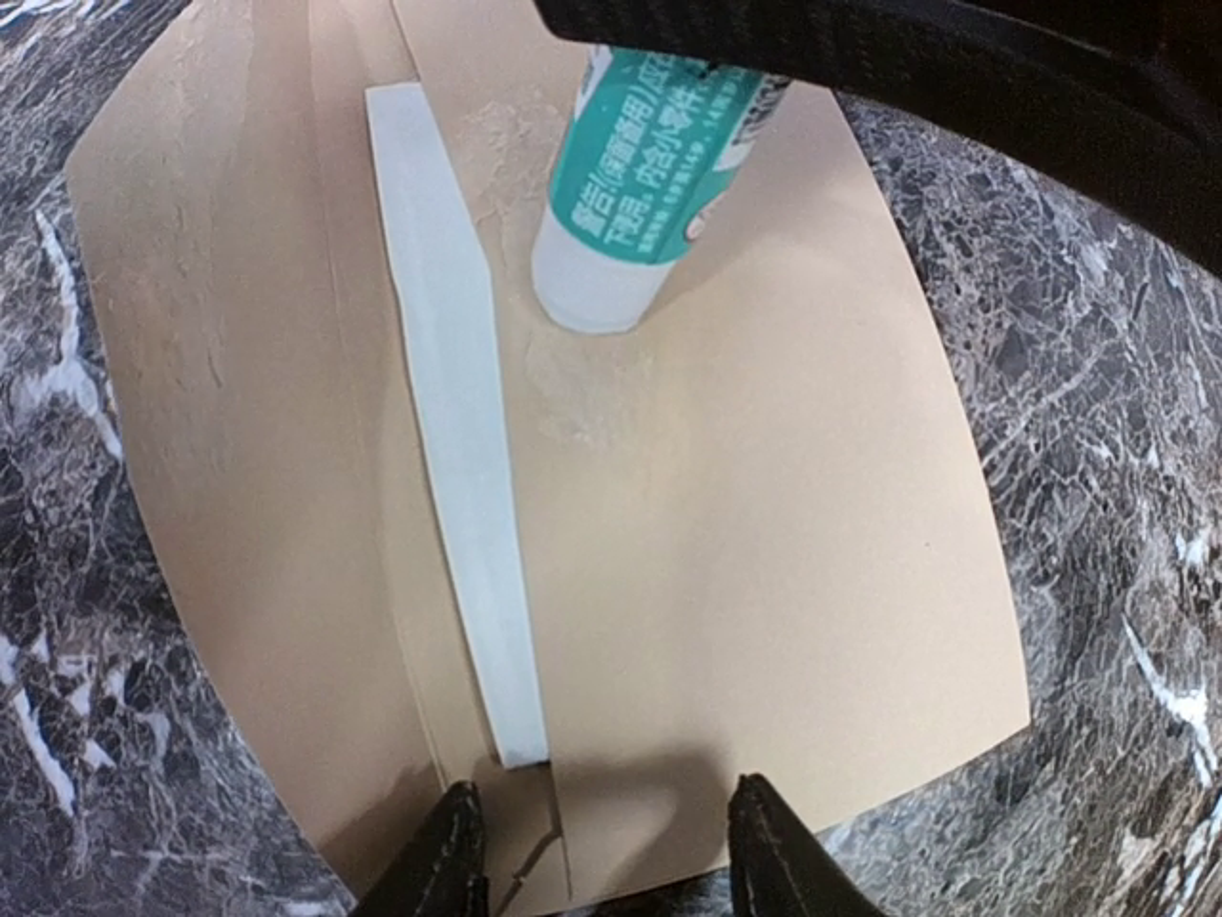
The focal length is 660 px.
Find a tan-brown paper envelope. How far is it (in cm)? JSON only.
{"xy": [770, 591], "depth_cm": 10.5}
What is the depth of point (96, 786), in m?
0.088
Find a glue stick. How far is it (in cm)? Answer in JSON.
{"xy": [663, 128], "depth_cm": 6.6}
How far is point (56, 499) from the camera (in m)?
0.096
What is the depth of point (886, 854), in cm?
10.0
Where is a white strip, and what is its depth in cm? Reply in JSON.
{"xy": [440, 268], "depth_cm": 10.8}
